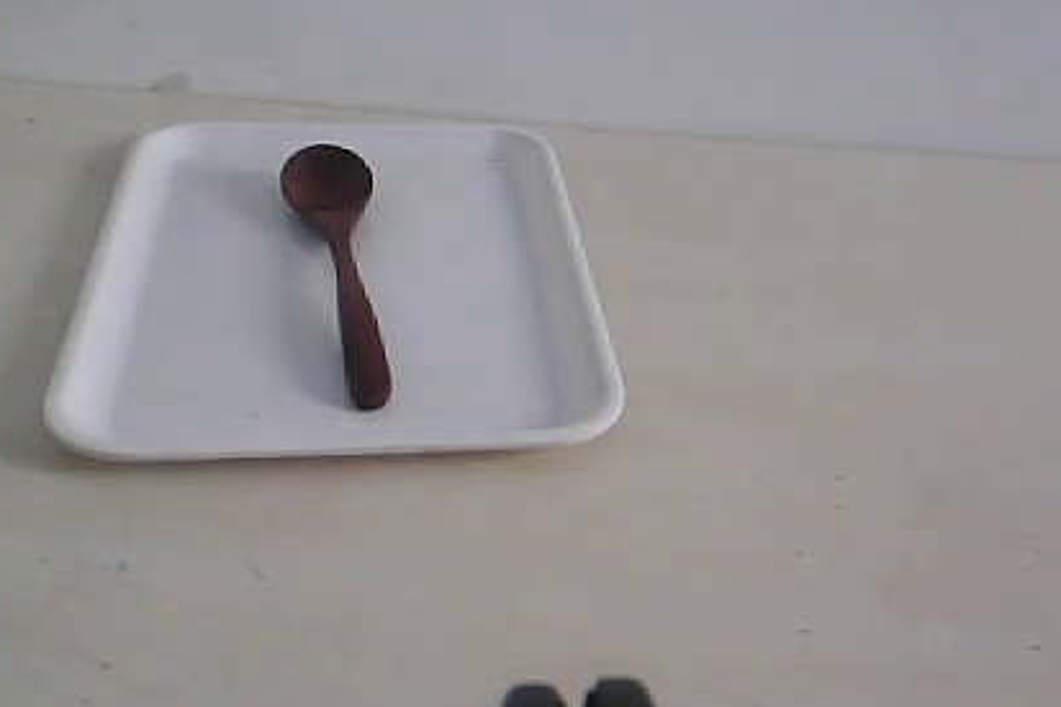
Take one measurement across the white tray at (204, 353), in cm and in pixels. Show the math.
Actual span: about 19.6 cm
Edge pixels: (83, 291), (594, 291)
Apparent span = 594 - 83 = 511 px
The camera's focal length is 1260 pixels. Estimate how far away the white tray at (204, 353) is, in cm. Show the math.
Distance from the camera = focal length * actual span / apparent span = 1260 * 19.6 / 511 = 48.3 cm
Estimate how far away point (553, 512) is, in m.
0.41
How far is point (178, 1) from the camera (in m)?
0.64
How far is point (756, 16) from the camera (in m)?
0.63
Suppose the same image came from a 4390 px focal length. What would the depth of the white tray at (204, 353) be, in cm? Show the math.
Distance from the camera = focal length * actual span / apparent span = 4390 * 19.6 / 511 = 168.4 cm
